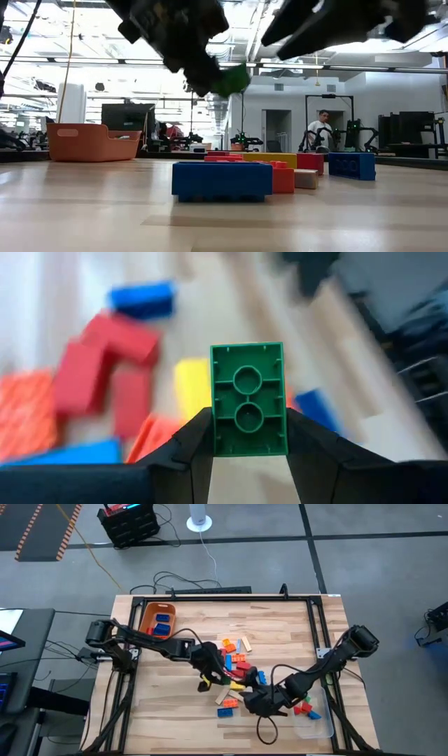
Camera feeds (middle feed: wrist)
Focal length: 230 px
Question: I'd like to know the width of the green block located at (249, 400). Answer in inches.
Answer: 1.2 in

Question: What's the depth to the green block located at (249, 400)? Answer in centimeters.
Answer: 9.5 cm

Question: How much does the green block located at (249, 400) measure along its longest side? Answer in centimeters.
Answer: 4.7 cm

